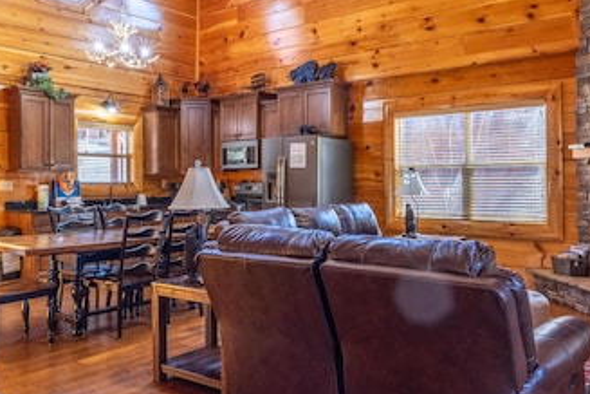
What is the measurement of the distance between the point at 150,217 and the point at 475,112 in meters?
3.75

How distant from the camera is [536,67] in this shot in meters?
5.55

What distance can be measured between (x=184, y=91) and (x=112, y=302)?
3.81 metres

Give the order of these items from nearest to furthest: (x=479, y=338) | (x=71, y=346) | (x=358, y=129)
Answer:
(x=479, y=338) < (x=71, y=346) < (x=358, y=129)

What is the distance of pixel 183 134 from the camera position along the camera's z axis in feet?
26.3

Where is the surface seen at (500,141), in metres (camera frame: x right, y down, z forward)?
(2.26, -0.61, 5.85)

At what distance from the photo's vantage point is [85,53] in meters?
7.20

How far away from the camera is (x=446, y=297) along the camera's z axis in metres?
1.88

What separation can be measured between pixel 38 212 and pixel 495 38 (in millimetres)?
5510

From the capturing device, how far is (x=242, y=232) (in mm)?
2654

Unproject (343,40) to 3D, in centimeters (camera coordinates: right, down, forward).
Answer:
(64, -204, 697)

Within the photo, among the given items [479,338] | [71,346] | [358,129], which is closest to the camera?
[479,338]

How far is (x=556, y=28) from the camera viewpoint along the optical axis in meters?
5.32

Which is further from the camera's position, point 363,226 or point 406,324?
point 363,226

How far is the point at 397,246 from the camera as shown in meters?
2.08

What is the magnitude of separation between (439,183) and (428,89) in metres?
1.12

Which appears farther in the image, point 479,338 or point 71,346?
point 71,346

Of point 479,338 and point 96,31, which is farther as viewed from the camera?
point 96,31

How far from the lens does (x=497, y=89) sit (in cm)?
581

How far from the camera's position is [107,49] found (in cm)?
745

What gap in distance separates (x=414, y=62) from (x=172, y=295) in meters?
4.31

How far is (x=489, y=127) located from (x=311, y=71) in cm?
240

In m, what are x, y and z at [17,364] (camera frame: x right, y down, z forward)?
(-1.88, 1.13, 3.77)
